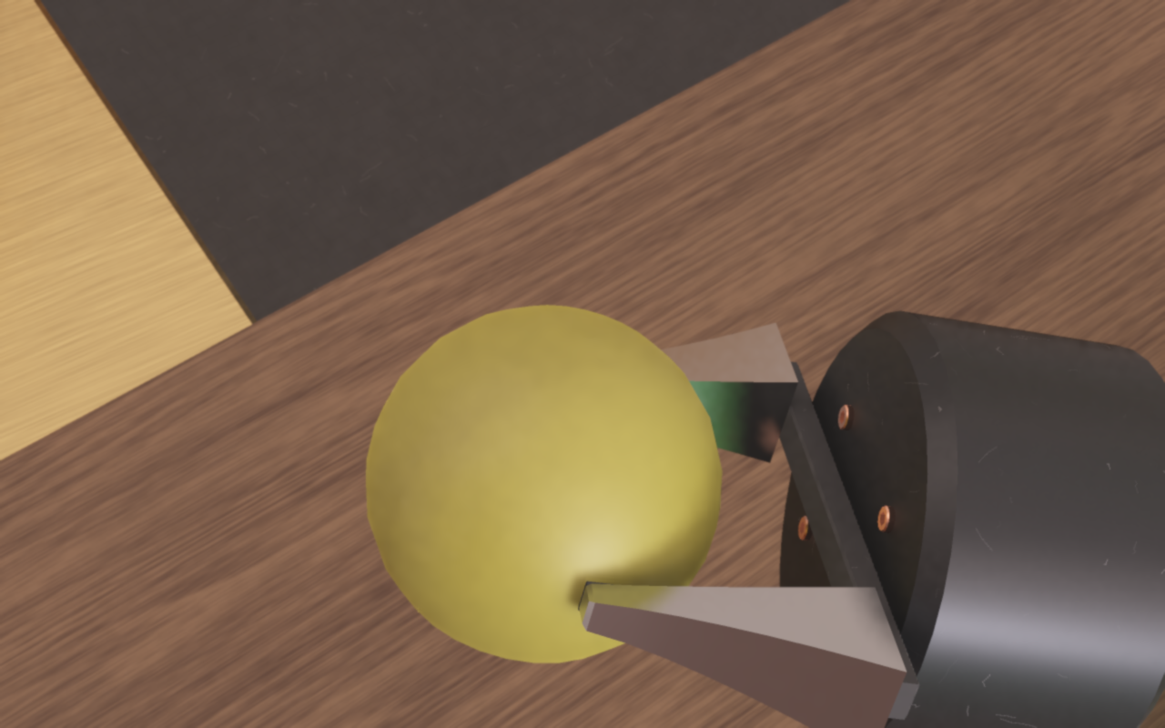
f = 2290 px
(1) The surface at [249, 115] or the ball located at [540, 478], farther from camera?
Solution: the surface at [249, 115]
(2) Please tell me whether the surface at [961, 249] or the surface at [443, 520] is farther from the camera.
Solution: the surface at [961, 249]
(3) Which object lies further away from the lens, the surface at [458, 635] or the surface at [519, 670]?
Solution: the surface at [519, 670]
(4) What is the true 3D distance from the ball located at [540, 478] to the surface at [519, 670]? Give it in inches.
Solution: 12.0 in
